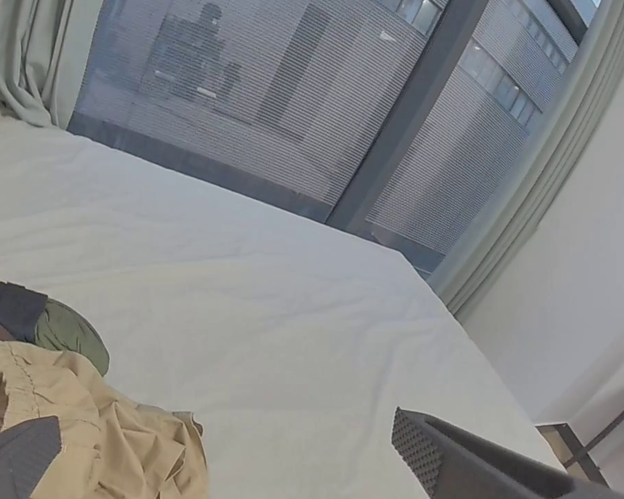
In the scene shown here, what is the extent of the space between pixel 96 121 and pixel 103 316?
976 mm

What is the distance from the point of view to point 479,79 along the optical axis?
61.99 inches

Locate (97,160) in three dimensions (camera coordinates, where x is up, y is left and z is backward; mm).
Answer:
(281, 649, -948)

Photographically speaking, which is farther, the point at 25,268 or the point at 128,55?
the point at 128,55

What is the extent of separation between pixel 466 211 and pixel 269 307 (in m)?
1.53

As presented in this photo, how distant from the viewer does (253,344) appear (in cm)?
68.9

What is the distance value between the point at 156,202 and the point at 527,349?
2085 mm

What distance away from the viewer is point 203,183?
1246 mm

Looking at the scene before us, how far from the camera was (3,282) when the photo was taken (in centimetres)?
38.7

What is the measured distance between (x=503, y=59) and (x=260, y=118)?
1.22m

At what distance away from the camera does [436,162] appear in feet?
5.67

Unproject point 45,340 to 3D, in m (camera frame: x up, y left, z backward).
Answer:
(-0.127, 0.348, -0.381)

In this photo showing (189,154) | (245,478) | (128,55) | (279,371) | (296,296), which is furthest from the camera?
(189,154)

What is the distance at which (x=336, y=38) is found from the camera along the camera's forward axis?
1.33 meters

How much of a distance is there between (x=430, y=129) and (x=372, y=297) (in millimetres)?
885

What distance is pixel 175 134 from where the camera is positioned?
1.29 metres

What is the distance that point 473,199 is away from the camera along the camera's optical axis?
6.381 ft

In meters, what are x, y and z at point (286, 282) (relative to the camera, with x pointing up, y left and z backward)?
(-0.089, 0.067, -0.970)

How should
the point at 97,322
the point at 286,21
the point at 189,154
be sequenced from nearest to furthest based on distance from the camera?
the point at 97,322 < the point at 286,21 < the point at 189,154

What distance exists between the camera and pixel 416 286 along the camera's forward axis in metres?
1.57

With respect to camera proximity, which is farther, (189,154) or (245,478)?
(189,154)

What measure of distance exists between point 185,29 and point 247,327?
1.07 m

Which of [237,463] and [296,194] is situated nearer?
[237,463]
